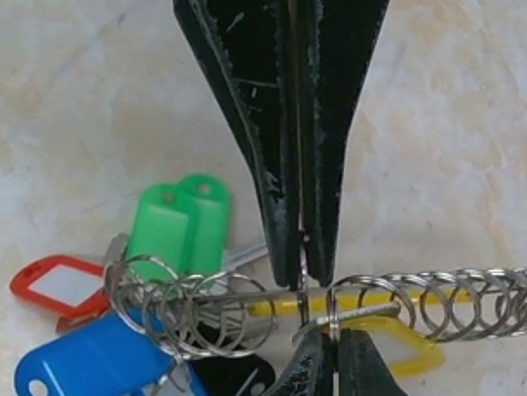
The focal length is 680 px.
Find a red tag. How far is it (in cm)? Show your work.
Position in the image: (57, 282)
Edge pixels: (54, 310), (70, 257)
Apparent size = √((70 − 54)² + (310 − 257)²) = 55 px
Physical size ≈ 2.0 cm
Depth = focal length × physical size / apparent size = 680 × 2.0 / 55 = 24.7 cm
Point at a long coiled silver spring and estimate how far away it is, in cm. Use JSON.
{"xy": [223, 315], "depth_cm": 17.1}
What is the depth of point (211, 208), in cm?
26.2
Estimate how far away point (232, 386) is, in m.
0.246
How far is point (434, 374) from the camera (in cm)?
29.1
